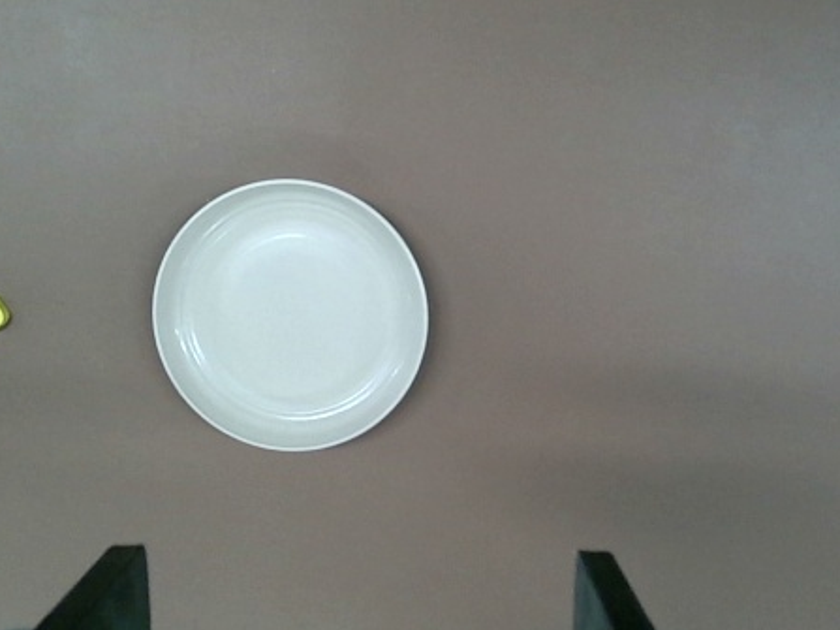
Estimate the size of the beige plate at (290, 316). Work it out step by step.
Actual size ≈ 20.0 cm
Opposite edges: (153, 315), (429, 315)
Apparent size = 429 − 153 = 276 px
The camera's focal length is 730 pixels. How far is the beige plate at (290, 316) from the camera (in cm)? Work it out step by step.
Depth = focal length × actual size / apparent size = 730 × 20.0 / 276 = 52.9 cm
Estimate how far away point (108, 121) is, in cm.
52.8
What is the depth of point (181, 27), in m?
0.518
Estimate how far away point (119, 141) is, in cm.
53.1
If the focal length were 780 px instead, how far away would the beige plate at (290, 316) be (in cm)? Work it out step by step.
Depth = focal length × actual size / apparent size = 780 × 20.0 / 276 = 56.5 cm
